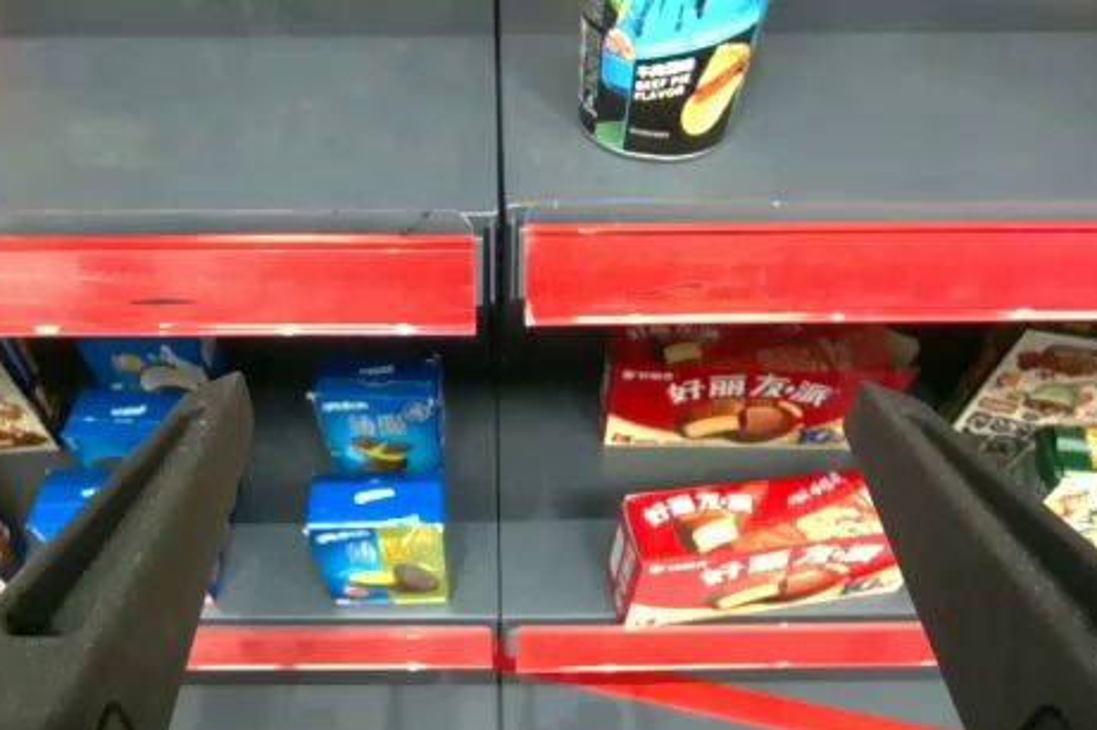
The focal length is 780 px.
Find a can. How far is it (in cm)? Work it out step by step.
Position in the image: (676, 70)
Endpoints: (581, 80), (743, 80)
Apparent size = 743 - 581 = 162 px
Actual size: about 6.8 cm
Distance = focal length * actual size / apparent size = 780 * 6.8 / 162 = 32.7 cm
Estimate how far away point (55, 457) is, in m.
0.686
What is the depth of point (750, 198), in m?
0.335
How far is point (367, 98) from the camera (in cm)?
36.7
